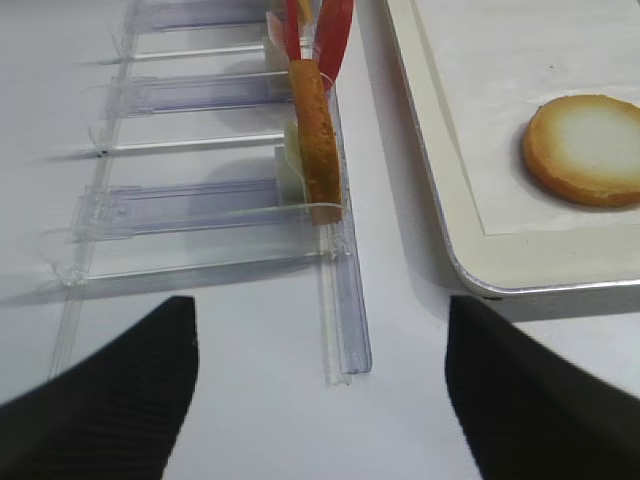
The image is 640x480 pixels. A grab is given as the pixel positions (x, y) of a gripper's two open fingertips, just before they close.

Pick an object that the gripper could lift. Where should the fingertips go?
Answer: [[265, 146], [347, 133]]

